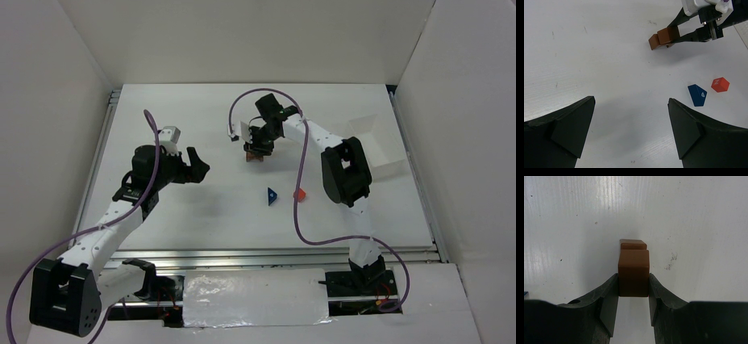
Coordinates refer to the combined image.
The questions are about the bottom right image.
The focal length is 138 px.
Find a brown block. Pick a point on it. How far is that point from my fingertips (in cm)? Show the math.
Where the fingertips would meet: pixel (633, 276), depth ≈ 14.9 cm
Brown block: pixel (633, 271), depth ≈ 12.6 cm
Forward = object depth − fingertip depth = 12.6 − 14.9 = -2.3 cm
Right of the fingertips ≈ 0.1 cm
Down from the fingertips ≈ -0.8 cm
Distance = √(forward² + right² + down²) = √((-2.3)² + 0.1² + (-0.8)²) = 2.4 cm
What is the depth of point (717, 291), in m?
0.23
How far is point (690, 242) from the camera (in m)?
0.20
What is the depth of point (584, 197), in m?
0.15
